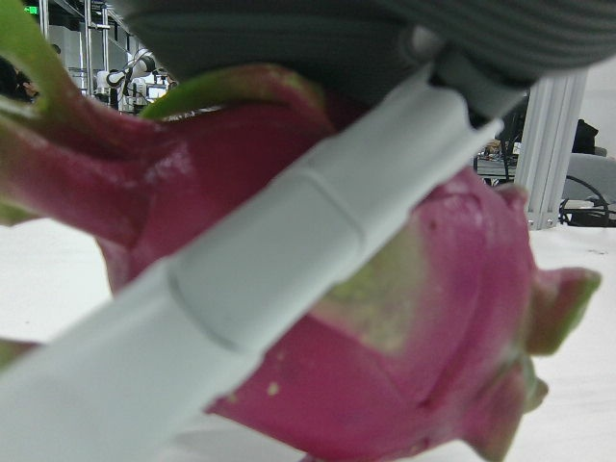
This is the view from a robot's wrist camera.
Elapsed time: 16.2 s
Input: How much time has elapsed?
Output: 16.2 seconds have elapsed.
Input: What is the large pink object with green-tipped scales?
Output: A dragon fruit
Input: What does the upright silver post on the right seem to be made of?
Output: It seems to be made of metal, probably aluminium.
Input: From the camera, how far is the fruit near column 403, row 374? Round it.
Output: approx. 10 cm
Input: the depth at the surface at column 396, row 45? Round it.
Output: approx. 8 cm
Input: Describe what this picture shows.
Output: A close-up of a pink dragon fruit on a white surface, with a pale segmented gripper finger in front of it and lab equipment in the background.
